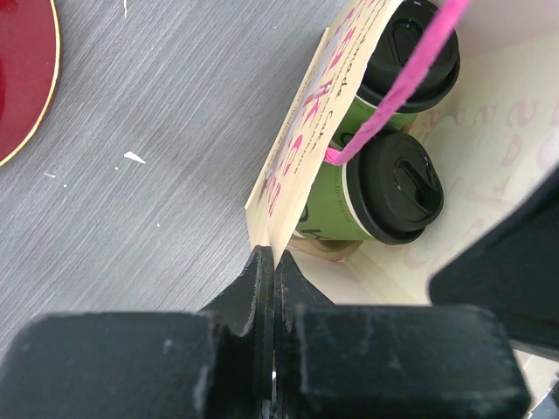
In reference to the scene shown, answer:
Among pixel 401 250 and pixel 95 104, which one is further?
pixel 95 104

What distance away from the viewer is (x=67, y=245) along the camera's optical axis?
366mm

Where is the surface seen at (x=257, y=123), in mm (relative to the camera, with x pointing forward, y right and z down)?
(365, -25, -94)

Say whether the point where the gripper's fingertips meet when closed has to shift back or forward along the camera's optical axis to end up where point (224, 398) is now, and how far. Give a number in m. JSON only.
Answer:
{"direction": "back", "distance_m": 0.109}

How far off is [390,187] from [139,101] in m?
0.26

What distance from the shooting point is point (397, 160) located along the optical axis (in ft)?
0.78

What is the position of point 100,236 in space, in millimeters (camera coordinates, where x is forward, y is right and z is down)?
(369, -195, 28)

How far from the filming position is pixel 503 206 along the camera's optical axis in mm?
201

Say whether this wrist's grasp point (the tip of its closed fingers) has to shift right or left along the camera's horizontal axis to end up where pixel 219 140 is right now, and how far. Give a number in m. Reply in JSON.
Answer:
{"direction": "left", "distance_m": 0.061}

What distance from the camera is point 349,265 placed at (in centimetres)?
32.8

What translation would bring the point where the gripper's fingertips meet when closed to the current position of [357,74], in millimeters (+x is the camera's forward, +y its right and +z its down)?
(-22, 32, -69)

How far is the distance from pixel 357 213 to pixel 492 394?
0.21m

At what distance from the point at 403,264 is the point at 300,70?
224mm

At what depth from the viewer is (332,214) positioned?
260mm

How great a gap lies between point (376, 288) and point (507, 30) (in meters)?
0.20

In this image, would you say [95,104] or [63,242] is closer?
[95,104]

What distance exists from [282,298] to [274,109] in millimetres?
305

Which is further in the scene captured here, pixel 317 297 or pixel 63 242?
pixel 63 242

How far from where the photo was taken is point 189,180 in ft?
1.21

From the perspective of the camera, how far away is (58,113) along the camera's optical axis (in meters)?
0.34

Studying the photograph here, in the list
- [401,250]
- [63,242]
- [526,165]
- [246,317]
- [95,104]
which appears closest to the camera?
[246,317]

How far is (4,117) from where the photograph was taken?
330 millimetres

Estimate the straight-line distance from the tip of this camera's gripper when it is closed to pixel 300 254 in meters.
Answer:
0.18

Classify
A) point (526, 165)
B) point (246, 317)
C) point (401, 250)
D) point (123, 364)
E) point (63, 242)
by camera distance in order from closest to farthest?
1. point (123, 364)
2. point (246, 317)
3. point (526, 165)
4. point (401, 250)
5. point (63, 242)

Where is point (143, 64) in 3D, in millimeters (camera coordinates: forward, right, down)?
(340, -137, -147)

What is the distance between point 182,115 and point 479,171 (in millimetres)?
277

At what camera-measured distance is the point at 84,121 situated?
0.34 metres
